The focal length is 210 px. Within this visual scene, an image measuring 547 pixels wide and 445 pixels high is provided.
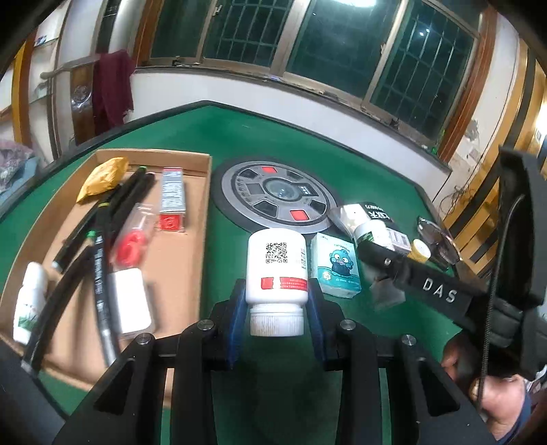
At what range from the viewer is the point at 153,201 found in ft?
0.744

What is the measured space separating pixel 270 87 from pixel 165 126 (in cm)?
97.0

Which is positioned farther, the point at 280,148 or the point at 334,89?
the point at 334,89

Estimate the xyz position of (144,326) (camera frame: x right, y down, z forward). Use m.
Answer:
(-0.089, 0.063, 0.112)

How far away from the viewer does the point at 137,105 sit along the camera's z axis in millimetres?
1275

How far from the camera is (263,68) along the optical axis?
109.8 cm

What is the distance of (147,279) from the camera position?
0.524ft

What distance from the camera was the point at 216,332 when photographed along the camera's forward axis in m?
0.075

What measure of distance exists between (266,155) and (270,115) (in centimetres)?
99.5

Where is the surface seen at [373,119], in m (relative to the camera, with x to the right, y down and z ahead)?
(0.608, -0.694, 1.054)

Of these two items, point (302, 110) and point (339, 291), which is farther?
point (302, 110)

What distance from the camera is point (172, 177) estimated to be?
0.229 m

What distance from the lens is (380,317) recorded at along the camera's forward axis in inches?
8.01

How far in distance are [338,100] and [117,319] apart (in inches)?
53.85

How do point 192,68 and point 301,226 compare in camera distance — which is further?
point 192,68

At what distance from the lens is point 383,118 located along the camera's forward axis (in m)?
1.084

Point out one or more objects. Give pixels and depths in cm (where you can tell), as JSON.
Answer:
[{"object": "yellow packet", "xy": [103, 178], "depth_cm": 18.2}, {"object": "cardboard tray", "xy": [191, 240], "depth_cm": 20.7}, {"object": "tissue pack", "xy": [337, 267], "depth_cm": 21.6}, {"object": "white pill bottle", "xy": [276, 253], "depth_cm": 10.6}, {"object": "round grey disc", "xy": [274, 195], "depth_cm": 30.7}, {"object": "small white bottle", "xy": [29, 301]}]

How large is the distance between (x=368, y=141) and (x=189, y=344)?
1.396 metres
